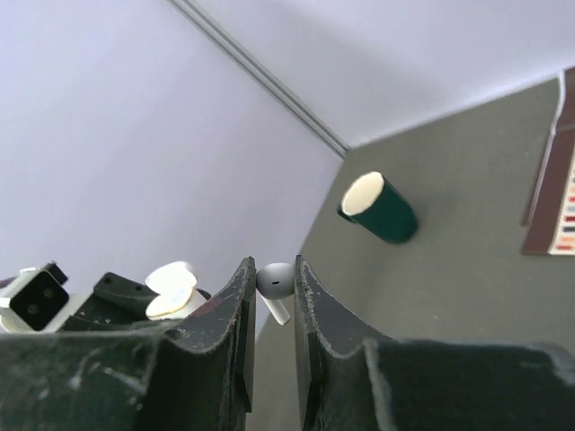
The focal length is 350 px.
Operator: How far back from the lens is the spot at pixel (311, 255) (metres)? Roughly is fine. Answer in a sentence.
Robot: I'd say 0.79 m.
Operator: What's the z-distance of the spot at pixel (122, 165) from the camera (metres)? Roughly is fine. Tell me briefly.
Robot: 0.70 m from the camera.
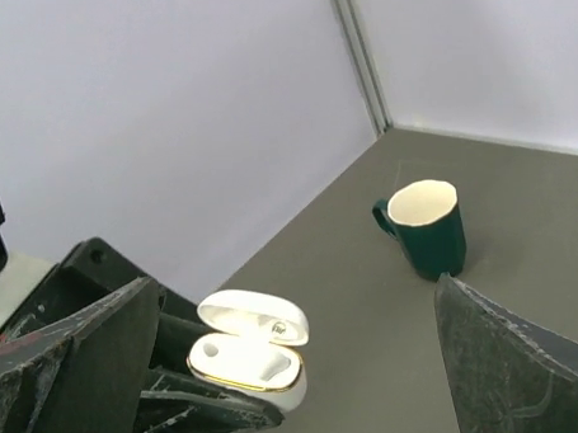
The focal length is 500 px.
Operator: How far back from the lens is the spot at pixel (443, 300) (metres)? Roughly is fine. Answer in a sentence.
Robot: I'd say 0.14 m.
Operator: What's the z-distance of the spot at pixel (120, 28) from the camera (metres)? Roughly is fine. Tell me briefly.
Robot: 0.66 m from the camera.
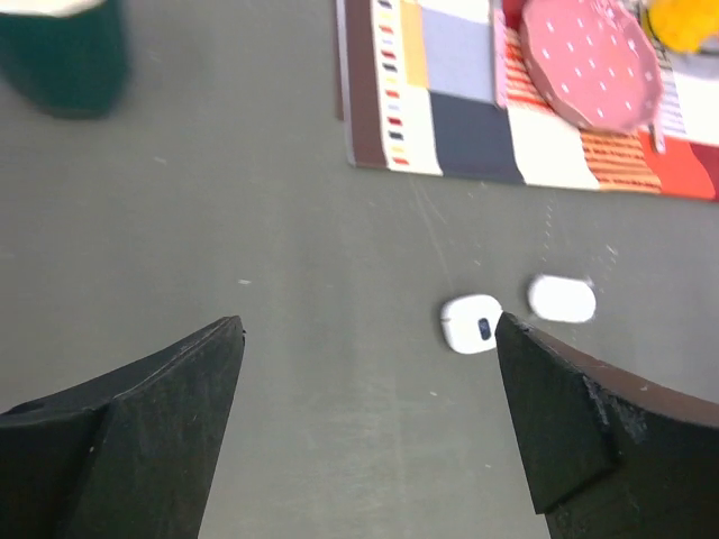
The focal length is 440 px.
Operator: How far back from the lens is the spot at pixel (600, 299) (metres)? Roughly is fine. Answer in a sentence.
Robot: I'd say 0.43 m.
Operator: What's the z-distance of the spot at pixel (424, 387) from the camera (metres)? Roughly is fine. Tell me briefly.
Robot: 0.34 m from the camera.
